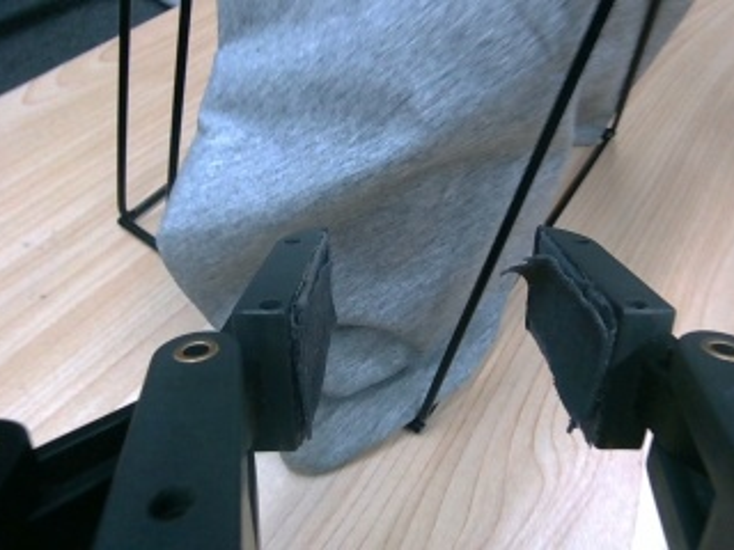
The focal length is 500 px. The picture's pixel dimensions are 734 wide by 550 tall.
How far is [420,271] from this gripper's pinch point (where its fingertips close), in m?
0.050

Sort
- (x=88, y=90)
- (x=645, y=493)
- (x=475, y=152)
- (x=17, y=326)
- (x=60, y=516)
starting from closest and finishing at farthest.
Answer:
(x=60, y=516)
(x=475, y=152)
(x=645, y=493)
(x=17, y=326)
(x=88, y=90)

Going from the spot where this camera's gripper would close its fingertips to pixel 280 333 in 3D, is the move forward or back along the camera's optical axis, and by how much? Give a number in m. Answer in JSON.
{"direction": "back", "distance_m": 0.032}

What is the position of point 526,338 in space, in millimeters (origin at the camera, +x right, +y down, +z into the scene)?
(65, 26, 199)

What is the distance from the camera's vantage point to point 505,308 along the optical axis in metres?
0.206

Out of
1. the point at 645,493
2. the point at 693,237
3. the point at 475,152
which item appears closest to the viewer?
the point at 475,152

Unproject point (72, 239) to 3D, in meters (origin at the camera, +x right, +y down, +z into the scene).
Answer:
(-0.129, -0.016, 0.226)

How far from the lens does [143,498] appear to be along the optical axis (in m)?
0.052

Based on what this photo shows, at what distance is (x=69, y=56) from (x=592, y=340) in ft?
5.251

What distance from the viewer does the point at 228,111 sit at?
13.1 cm

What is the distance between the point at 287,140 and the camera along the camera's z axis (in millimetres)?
129

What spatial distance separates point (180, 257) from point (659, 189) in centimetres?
23.1

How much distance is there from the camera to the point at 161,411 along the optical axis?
0.209 ft

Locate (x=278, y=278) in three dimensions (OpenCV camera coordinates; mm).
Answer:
(-16, 1, 90)

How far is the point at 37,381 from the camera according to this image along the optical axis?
0.190 metres

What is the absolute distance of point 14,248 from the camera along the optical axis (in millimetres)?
223

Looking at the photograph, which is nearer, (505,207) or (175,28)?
(505,207)

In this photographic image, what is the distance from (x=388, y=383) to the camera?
0.589ft

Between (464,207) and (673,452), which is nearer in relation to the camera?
(673,452)

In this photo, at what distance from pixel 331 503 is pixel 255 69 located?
5.31 inches

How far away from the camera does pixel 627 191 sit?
0.802 ft

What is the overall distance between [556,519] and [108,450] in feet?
0.483

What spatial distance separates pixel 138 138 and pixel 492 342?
0.669ft

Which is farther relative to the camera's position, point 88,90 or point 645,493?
point 88,90

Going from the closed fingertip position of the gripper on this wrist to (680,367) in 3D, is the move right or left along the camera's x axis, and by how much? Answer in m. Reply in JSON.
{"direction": "right", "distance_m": 0.028}

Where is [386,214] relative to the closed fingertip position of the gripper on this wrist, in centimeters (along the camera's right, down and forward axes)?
(-1.1, -2.0, 3.7)

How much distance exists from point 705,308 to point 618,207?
62 millimetres
